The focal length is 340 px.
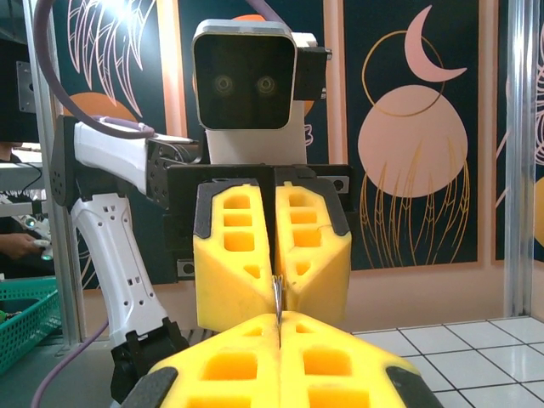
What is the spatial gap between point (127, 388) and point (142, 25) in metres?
0.68

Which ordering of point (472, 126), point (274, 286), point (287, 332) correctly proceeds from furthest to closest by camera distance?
point (472, 126)
point (274, 286)
point (287, 332)

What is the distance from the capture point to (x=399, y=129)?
0.75 meters

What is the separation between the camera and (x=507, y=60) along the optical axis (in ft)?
2.46

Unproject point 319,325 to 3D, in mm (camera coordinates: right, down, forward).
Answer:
(11, 28, 80)

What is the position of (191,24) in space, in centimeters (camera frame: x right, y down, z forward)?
(-16.9, -38.6, 70.2)

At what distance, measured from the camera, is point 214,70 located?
14.6 cm

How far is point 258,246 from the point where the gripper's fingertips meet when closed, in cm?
3.0

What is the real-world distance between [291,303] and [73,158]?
0.42m

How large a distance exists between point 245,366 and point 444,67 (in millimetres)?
850

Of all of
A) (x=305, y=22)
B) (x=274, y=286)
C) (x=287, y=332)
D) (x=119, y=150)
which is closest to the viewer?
(x=287, y=332)

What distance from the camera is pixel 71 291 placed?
0.71m

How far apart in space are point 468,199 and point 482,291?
22.7cm

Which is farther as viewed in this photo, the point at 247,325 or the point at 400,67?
the point at 400,67

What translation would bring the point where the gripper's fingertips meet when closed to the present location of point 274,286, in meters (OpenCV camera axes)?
(-0.001, -0.011, 0.008)

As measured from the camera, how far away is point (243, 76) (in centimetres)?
14.8

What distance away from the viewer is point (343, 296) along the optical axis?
118 millimetres

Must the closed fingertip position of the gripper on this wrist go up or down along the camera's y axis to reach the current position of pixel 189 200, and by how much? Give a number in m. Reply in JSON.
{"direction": "up", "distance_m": 0.038}

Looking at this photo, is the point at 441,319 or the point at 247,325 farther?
the point at 441,319

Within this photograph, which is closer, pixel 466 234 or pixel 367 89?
pixel 367 89

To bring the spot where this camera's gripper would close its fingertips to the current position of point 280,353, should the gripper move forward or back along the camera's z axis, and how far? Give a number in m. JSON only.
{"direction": "back", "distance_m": 0.025}

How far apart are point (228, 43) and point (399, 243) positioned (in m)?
0.72

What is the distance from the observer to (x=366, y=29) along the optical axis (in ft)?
2.35

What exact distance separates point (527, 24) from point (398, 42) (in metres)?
0.27

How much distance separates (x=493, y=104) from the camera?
758 millimetres

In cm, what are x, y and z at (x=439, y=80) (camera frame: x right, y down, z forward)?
(37.4, -28.5, 74.5)

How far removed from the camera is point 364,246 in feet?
2.53
